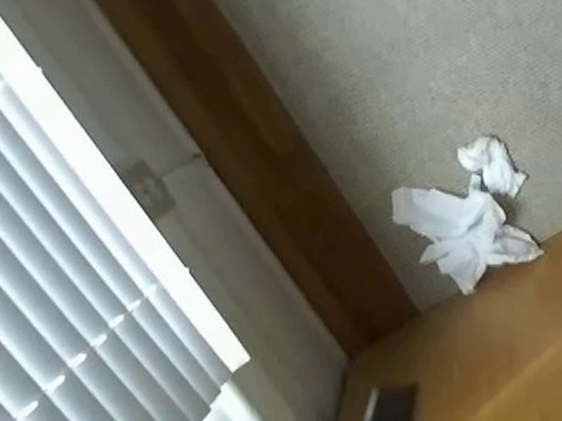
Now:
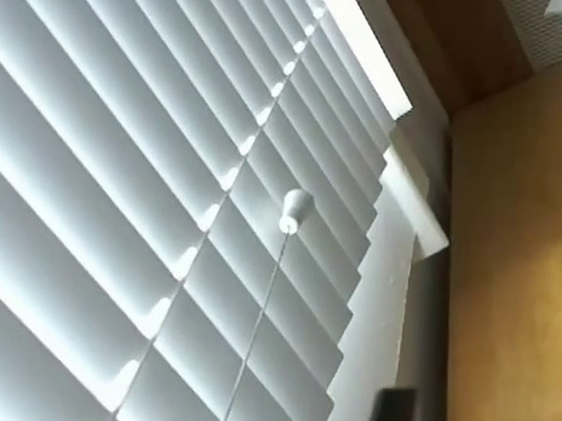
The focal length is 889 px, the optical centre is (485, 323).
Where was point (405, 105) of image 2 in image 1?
[243, 358]
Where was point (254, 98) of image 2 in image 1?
[44, 368]
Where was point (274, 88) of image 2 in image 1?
[73, 358]
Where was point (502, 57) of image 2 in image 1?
[389, 302]
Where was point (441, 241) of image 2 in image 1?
out of view
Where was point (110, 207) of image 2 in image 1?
out of view
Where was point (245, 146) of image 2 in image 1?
[20, 409]
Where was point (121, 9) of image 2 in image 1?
out of view
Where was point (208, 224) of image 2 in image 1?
out of view
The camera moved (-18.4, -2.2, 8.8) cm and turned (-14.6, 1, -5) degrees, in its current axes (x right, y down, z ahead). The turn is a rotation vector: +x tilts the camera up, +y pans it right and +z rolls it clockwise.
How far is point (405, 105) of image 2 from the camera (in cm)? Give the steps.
In image 1: (243, 358)
Lens distortion: small
Without the rotation = (243, 358) rotated by (14.6, -1, 5) degrees = (228, 105)
Parallax in x = 228 - 405 = -177 px
Pixels from centre = 228 - 485 = -257 px
Depth = (focal length * move right - pixels from centre * move ahead) / parallax = (889 * (-18.4) - (-257) * 8.8) / (-177) = (-16357.6 - (-2261.6)) / (-177) = -14096 / (-177) = 79.6 cm
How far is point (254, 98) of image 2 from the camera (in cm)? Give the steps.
In image 1: (44, 368)
Lens distortion: small
Without the rotation = (44, 368) rotated by (14.6, -1, 5) degrees = (21, 97)
Parallax in x = 21 - 254 = -233 px
Pixels from centre = 21 - 485 = -464 px
Depth = (focal length * move right - pixels from centre * move ahead) / parallax = (889 * (-18.4) - (-464) * 8.8) / (-233) = (-16357.6 - (-4083.2)) / (-233) = -12274.4 / (-233) = 52.7 cm
